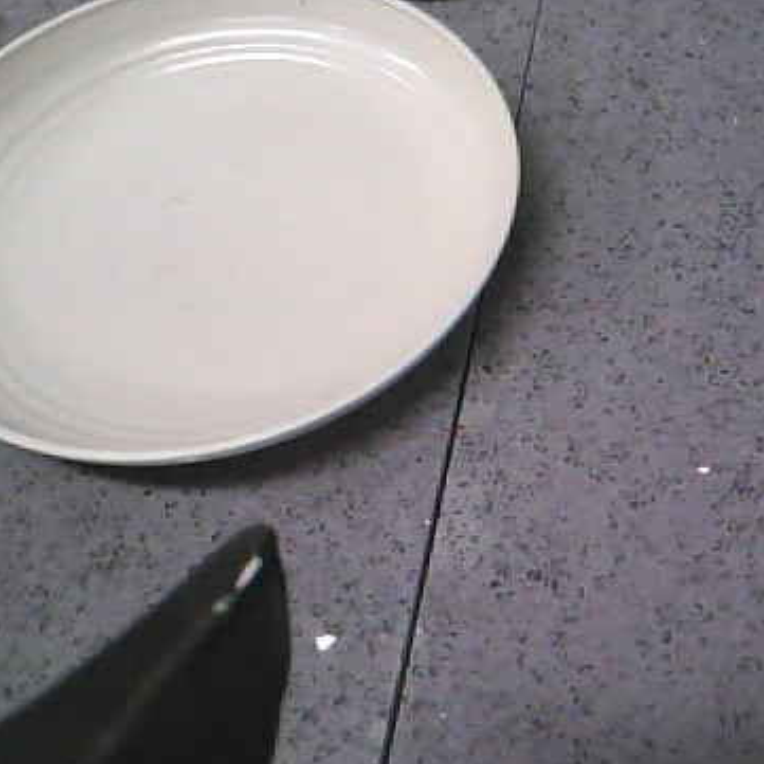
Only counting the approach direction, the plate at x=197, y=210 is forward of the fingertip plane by 24.3 cm.
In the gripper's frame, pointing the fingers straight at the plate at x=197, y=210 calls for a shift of 11.6 cm to the left and 2.2 cm down.
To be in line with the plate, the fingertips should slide 11.6 cm to the left.
